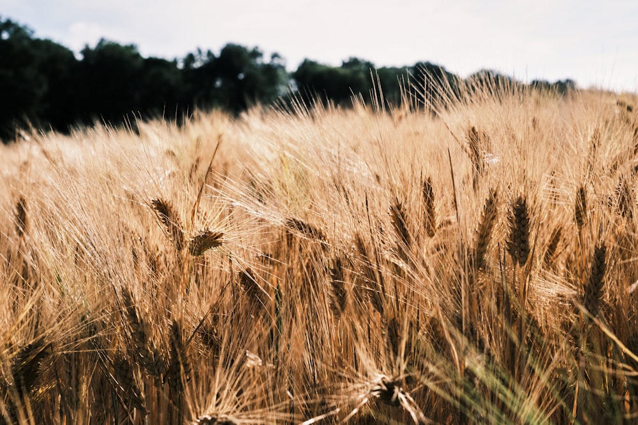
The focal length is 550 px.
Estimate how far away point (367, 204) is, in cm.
59.3
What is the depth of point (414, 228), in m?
0.572
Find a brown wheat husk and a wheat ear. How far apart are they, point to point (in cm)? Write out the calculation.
Brown wheat husk: pixel (519, 231), depth ≈ 54.4 cm
Wheat ear: pixel (485, 229), depth ≈ 55.1 cm
Difference in the image plane ≈ 3.2 cm
Depth difference = 55.1 − 54.4 = 0.7 cm
Straight-line distance = √(difference in the image plane² + depth difference²) = √(3.2² + 0.7²) = 3.3 cm
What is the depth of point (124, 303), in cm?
53.0
